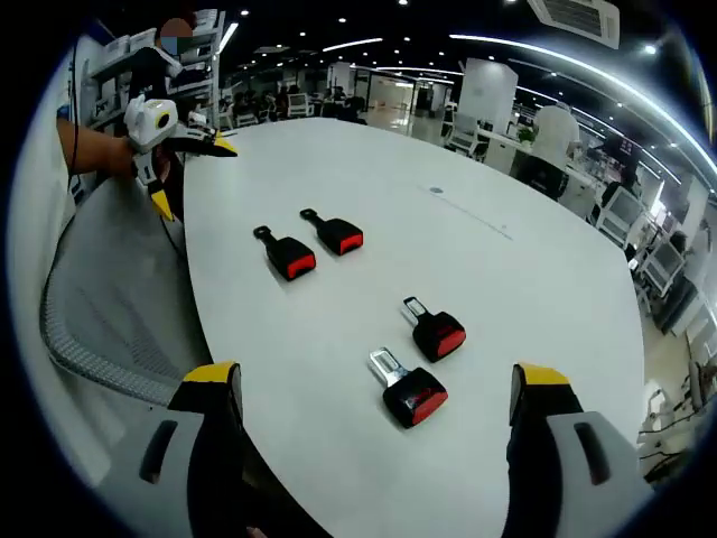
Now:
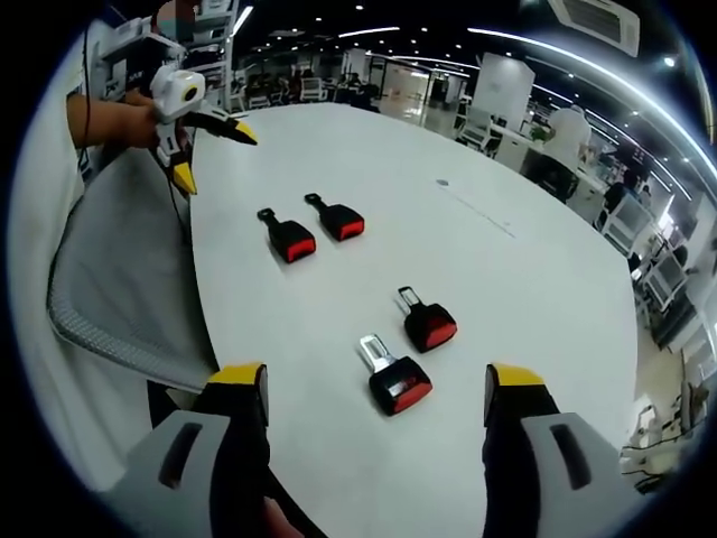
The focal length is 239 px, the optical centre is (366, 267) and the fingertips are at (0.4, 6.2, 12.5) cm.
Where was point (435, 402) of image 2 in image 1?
[451, 411]
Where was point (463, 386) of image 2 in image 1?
[478, 391]
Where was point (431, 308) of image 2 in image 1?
[439, 317]
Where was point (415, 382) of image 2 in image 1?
[430, 393]
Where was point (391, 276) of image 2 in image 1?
[394, 287]
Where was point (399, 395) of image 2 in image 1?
[416, 406]
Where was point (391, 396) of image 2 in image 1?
[408, 409]
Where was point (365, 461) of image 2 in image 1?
[384, 472]
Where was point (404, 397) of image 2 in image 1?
[421, 408]
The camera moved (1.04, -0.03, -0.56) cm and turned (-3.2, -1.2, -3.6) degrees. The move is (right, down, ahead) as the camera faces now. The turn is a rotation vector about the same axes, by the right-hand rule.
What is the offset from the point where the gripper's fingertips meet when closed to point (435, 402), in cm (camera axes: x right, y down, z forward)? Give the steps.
Same point in image 1: (451, 411)
Lens distortion: too large to triangulate
Estimated depth: about 21.7 cm
Right of the camera: about 7.4 cm
Down from the camera: about 14.4 cm
From the fingertips = (right, down, depth) - fingertips = (7.4, 14.4, 21.7) - (0.4, 6.2, 12.5) = (7.0, 8.2, 9.2) cm
Between the fingers? no
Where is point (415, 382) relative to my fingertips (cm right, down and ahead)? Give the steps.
Same point in image 1: (430, 393)
Lens distortion: too large to triangulate
Estimated depth: about 20.8 cm
Right of the camera: about 4.7 cm
Down from the camera: about 11.1 cm
From the fingertips = (right, down, depth) - fingertips = (4.7, 11.1, 20.8) - (0.4, 6.2, 12.5) = (4.3, 4.9, 8.3) cm
Between the fingers? no
